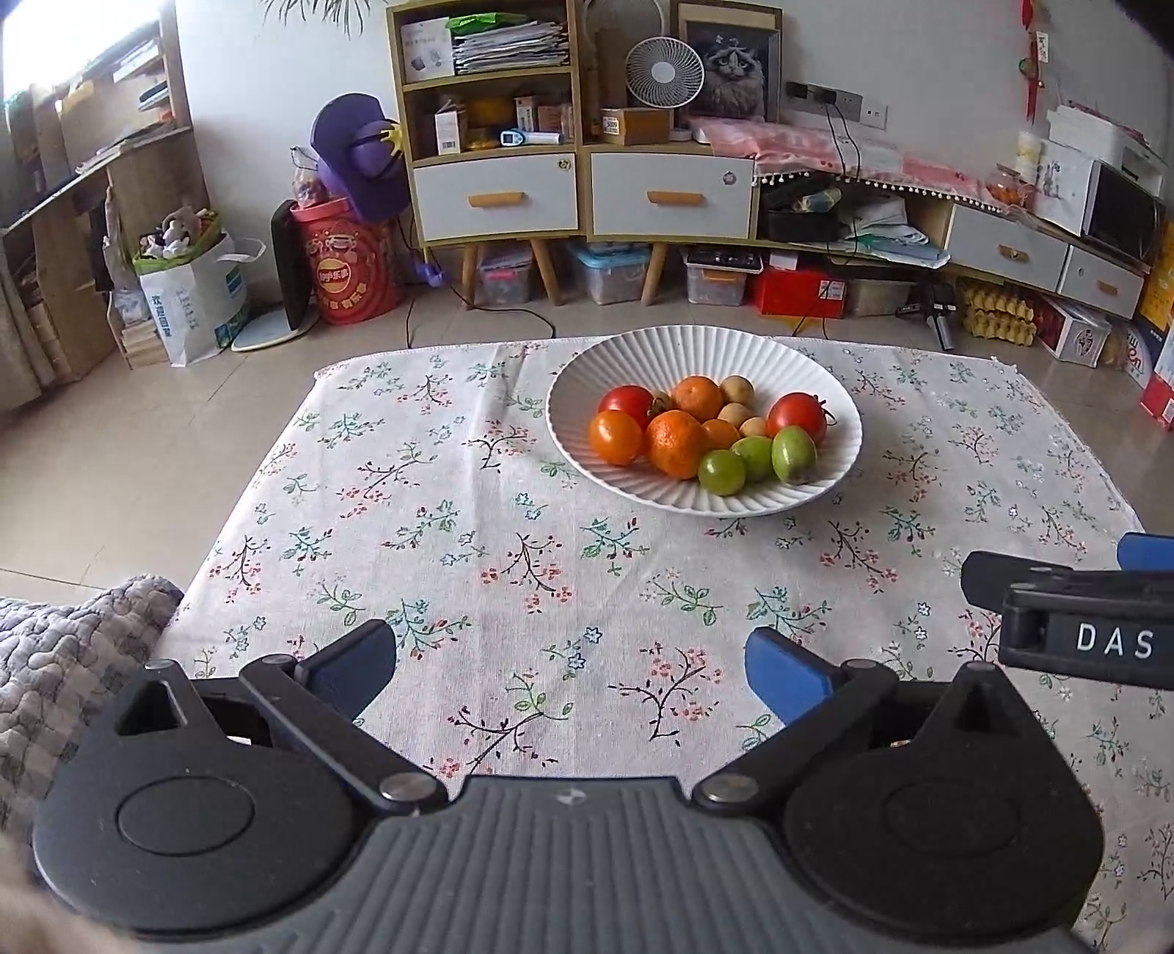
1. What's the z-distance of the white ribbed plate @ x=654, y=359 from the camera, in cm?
41.1 centimeters
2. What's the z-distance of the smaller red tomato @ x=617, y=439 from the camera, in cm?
31.2 centimeters
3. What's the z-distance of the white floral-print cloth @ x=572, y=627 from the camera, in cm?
28.4 centimeters
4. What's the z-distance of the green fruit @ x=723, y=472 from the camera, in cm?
29.5 centimeters
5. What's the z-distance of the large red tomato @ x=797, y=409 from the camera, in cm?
30.8 centimeters
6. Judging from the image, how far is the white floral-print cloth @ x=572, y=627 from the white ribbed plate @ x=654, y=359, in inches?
8.9 inches
